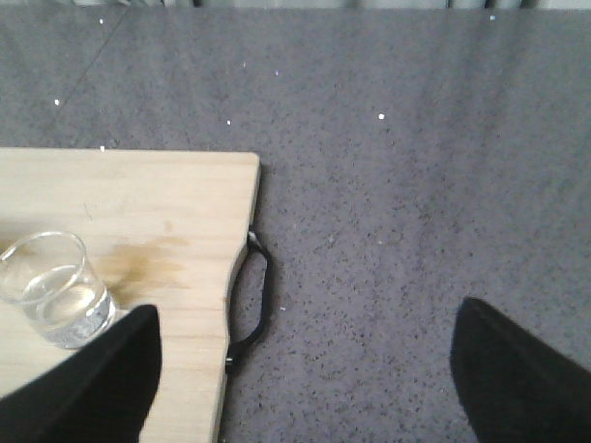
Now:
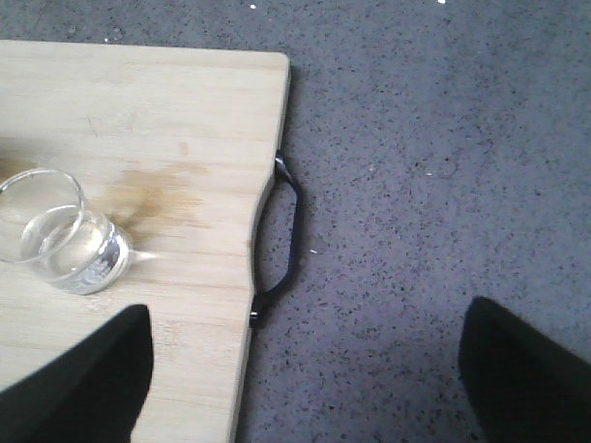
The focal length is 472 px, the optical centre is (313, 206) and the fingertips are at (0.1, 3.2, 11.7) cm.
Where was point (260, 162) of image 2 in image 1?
[235, 233]
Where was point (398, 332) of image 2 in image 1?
[360, 372]
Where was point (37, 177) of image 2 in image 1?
[46, 239]
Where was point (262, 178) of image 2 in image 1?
[237, 246]
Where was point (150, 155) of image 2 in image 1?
[138, 232]
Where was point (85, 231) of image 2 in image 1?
[77, 291]
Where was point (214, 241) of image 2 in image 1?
[193, 299]
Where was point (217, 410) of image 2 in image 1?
out of view
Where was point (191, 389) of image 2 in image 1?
[170, 427]
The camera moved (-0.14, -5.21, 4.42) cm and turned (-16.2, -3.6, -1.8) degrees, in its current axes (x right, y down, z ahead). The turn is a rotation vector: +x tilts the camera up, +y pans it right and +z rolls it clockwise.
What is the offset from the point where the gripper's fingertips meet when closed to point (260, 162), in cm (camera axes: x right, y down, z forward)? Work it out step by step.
In image 1: (235, 233)
Lens distortion: small
Without the rotation = (235, 233) rotated by (16.2, 3.6, 1.8) degrees = (265, 96)
Disparity in y = 96 - 162 = -66 px
Pixels from centre = 96 - 206 = -110 px
Depth = (focal length * move down - pixels from centre * move ahead) / disparity = (472 * (-5.21) - (-110) * 4.42) / (-66) = (-2459.12 - (-486.2)) / (-66) = -1972.92 / (-66) = 29.9 cm
Right of the camera = (x - centre x) * depth / focal length = (260 - 313) * 29.9 / 472 = -3.4 cm
Down from the camera = (y - centre y) * depth / focal length = (162 - 206) * 29.9 / 472 = -2.8 cm
From the fingertips = (right, down, depth) - fingertips = (-3.4, -2.8, 29.9) - (0.1, 3.2, 11.7) = (-3.5, -6.0, 18.2) cm
Is that point where the fingertips would close? no
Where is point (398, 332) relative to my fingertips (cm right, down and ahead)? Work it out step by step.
In image 1: (360, 372)
Lens distortion: small
Without the rotation = (360, 372) rotated by (16.2, 3.6, 1.8) degrees = (384, 235)
Disparity in y = 235 - 332 = -97 px
Pixels from centre = 235 - 206 = 29 px
Depth = (focal length * move down - pixels from centre * move ahead) / disparity = (472 * (-5.21) - 29 * 4.42) / (-97) = (-2459.12 - 128.18) / (-97) = -2587.3 / (-97) = 26.7 cm
Right of the camera = (x - centre x) * depth / focal length = (398 - 313) * 26.7 / 472 = 4.8 cm
Down from the camera = (y - centre y) * depth / focal length = (332 - 206) * 26.7 / 472 = 7.1 cm
From the fingertips = (right, down, depth) - fingertips = (4.8, 7.1, 26.7) - (0.1, 3.2, 11.7) = (4.7, 3.9, 15.0) cm
Is that point where the fingertips would close? no
